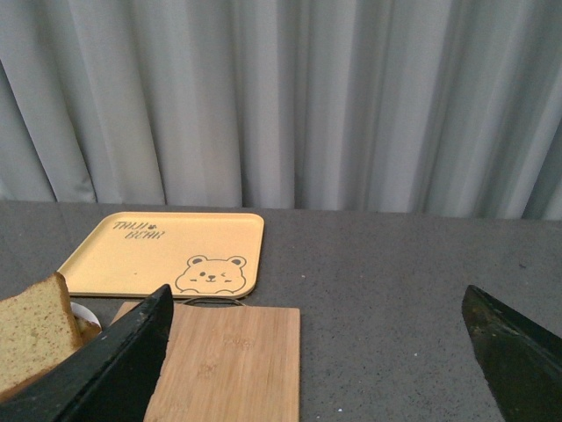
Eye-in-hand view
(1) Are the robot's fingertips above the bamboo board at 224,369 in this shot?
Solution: Yep
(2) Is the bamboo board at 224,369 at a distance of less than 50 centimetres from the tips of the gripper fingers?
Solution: Yep
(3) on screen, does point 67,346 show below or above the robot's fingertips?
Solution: Below
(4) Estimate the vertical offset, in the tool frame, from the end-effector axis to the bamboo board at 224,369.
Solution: Down 26.4 centimetres
